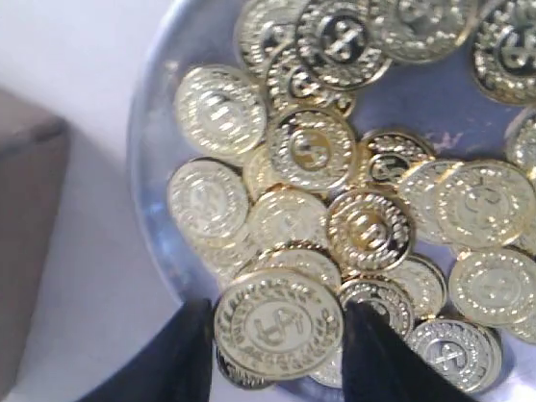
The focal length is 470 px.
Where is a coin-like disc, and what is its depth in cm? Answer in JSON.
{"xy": [278, 322], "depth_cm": 12.2}
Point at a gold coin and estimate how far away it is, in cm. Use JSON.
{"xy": [486, 197], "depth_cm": 17.0}
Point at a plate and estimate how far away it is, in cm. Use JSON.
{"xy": [411, 96], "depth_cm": 16.5}
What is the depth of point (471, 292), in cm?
18.7
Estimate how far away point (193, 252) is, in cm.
21.0
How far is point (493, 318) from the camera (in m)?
0.189
